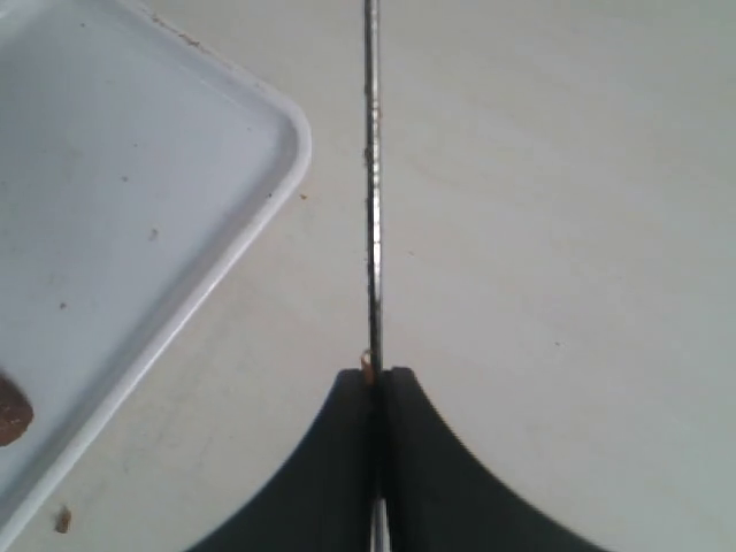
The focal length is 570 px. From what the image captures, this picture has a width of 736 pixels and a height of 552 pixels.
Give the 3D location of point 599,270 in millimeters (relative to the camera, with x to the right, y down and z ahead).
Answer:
(103, 8, 251)

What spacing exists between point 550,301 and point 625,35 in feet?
0.47

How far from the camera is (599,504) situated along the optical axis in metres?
0.23

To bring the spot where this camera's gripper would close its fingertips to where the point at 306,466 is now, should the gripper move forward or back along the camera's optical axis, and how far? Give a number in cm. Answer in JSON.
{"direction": "back", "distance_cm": 3.9}

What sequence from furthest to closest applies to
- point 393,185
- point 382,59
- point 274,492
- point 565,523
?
point 382,59
point 393,185
point 565,523
point 274,492

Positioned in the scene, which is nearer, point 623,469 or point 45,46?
point 623,469

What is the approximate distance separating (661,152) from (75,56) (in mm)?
295

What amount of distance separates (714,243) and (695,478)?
100 millimetres

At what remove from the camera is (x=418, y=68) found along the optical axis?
0.29 metres

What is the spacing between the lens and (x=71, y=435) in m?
0.24

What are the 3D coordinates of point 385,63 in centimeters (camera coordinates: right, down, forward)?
(1.0, -9.6, 28.8)

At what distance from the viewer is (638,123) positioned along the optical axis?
10.64 inches

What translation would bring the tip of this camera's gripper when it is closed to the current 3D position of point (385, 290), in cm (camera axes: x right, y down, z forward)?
(0.7, -1.7, 13.4)

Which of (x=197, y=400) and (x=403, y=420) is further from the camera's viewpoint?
(x=197, y=400)

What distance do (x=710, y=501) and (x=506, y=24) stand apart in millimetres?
233

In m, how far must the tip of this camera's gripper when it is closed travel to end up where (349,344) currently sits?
0.13

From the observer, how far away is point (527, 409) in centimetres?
23.7

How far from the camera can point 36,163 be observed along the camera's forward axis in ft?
0.92

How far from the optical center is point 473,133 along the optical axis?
0.27 m

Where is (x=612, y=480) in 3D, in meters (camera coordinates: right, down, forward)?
(0.098, 0.090, 0.227)

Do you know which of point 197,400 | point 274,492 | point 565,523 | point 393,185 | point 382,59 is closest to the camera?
point 274,492

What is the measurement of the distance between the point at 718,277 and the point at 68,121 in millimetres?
313

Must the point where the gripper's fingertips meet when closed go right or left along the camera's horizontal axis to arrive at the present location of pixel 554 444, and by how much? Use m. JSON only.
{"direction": "right", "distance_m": 0.075}

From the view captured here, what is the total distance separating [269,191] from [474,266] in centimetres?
10.1

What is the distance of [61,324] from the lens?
0.26 meters

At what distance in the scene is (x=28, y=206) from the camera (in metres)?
0.28

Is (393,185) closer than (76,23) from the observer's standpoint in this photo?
Yes
